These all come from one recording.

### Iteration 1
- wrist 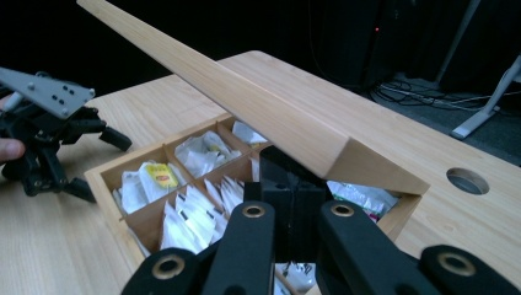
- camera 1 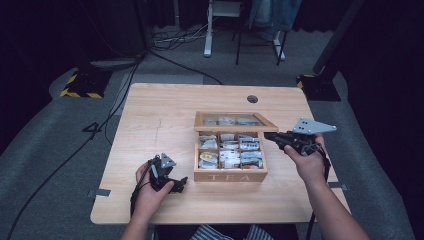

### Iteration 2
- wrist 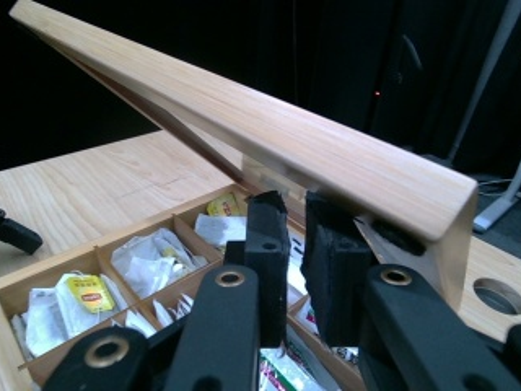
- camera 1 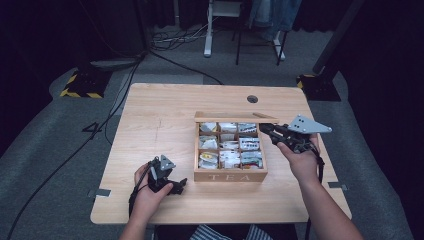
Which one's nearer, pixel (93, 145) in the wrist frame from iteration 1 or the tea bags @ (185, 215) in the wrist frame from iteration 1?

the tea bags @ (185, 215) in the wrist frame from iteration 1

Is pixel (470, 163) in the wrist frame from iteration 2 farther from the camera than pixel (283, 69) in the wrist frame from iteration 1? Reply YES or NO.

YES

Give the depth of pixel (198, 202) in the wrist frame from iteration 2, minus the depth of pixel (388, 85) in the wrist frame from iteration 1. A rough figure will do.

-157 centimeters

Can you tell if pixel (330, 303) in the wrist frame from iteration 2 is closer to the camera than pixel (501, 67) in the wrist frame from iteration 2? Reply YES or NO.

YES

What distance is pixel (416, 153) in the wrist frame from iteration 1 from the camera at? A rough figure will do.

about 39 centimeters

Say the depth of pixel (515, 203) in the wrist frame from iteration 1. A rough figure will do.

about 32 centimeters

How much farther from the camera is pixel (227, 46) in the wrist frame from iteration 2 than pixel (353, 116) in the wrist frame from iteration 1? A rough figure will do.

77 centimeters

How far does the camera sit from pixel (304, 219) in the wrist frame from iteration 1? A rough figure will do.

about 8 centimeters

